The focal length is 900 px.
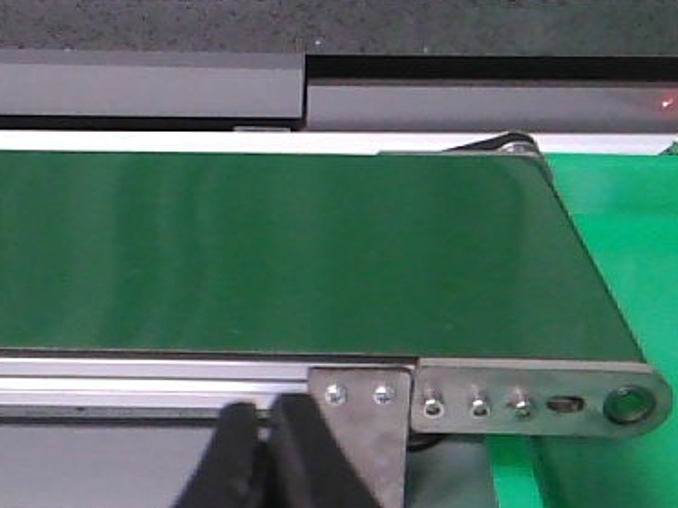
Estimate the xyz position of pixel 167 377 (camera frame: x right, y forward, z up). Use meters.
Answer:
(-0.056, 0.290, -0.040)

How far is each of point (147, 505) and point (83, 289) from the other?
8.2cm

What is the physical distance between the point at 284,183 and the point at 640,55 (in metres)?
0.30

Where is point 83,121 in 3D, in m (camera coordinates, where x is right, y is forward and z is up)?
(-0.173, 0.595, 0.090)

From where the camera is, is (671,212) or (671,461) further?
(671,212)

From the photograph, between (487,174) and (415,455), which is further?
(487,174)

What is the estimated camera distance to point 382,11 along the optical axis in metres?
0.56

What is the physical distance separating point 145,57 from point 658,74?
1.110 feet

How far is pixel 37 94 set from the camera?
1.903 feet

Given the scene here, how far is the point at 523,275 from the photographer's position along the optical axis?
33.9cm

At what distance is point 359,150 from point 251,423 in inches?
19.36

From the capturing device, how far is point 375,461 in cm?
30.9

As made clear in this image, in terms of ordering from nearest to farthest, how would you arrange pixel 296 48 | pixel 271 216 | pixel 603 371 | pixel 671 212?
pixel 603 371 → pixel 271 216 → pixel 671 212 → pixel 296 48

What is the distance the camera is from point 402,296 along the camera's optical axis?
0.32 metres

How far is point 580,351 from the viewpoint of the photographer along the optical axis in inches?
11.84

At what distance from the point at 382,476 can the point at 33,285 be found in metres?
0.14

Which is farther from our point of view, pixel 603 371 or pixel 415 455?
pixel 415 455

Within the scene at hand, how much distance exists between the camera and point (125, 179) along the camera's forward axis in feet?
1.27

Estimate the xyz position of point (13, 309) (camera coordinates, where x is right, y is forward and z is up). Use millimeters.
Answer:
(-112, 304, -19)

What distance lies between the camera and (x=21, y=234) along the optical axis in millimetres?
345

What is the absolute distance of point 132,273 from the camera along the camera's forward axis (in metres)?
0.33

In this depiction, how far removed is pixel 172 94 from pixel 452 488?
1.146 ft

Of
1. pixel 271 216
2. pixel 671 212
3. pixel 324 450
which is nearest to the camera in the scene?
pixel 324 450
